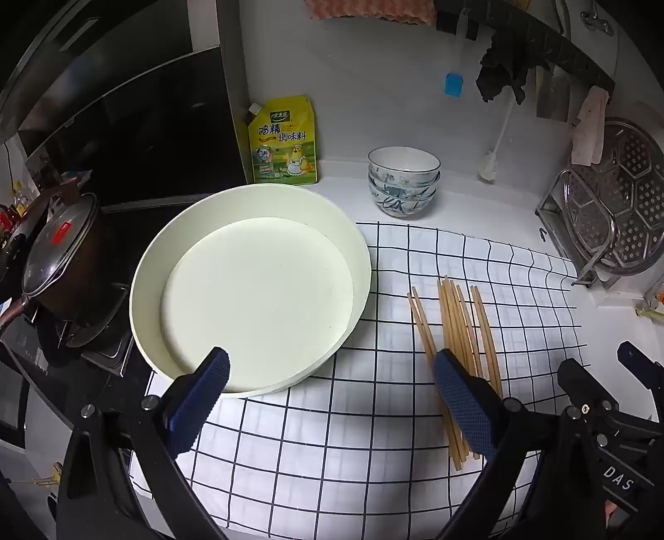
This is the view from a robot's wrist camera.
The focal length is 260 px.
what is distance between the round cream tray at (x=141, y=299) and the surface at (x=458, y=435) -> 0.408 metres
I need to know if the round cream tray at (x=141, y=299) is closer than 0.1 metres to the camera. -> no
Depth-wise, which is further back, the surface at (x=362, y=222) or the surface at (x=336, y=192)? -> the surface at (x=336, y=192)
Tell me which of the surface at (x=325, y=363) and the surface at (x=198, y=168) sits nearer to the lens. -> the surface at (x=325, y=363)
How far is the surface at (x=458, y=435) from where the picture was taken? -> 0.222 metres
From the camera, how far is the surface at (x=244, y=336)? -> 0.270 metres
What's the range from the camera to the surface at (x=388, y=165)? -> 0.398 metres
